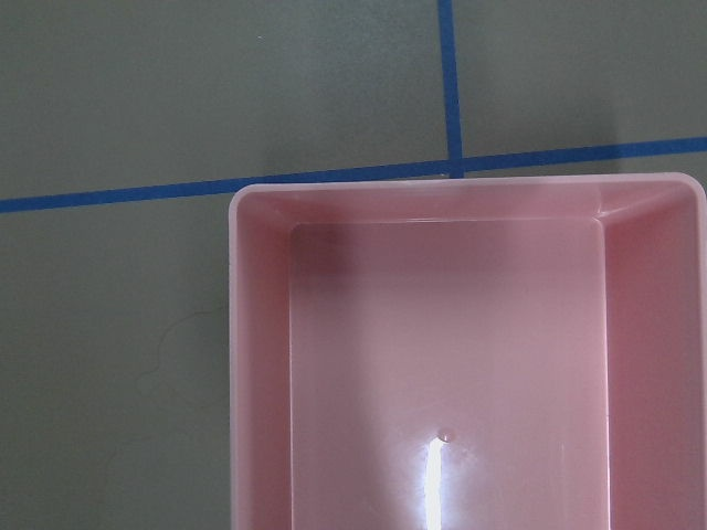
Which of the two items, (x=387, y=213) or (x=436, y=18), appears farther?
(x=436, y=18)

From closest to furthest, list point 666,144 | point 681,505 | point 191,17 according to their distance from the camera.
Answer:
point 681,505
point 666,144
point 191,17

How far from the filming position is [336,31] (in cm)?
37.9

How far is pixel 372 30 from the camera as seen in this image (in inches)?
14.83

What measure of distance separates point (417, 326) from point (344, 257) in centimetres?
7.2

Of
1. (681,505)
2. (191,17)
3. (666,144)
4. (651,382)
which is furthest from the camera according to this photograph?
(191,17)

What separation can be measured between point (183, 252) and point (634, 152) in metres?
0.335

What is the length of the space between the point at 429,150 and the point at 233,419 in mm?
226

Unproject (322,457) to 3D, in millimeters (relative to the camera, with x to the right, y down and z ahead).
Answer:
(-24, 141, 372)

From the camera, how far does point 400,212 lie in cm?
34.0

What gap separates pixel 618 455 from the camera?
34.6cm

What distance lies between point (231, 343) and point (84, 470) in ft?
0.711

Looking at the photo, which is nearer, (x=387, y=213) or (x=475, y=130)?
(x=387, y=213)

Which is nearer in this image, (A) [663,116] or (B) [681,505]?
(B) [681,505]

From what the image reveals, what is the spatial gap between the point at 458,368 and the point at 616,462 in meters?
0.122

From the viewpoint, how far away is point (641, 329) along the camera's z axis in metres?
0.315

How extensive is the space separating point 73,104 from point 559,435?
439mm

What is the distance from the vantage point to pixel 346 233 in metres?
0.373

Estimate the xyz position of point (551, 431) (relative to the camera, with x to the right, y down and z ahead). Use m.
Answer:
(0.138, 0.118, 0.357)

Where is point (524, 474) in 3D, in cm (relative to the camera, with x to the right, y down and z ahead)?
(11.9, 14.8, 35.8)

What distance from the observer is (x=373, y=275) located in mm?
371

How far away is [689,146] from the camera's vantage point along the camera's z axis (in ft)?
1.166

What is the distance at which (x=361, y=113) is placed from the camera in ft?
1.235
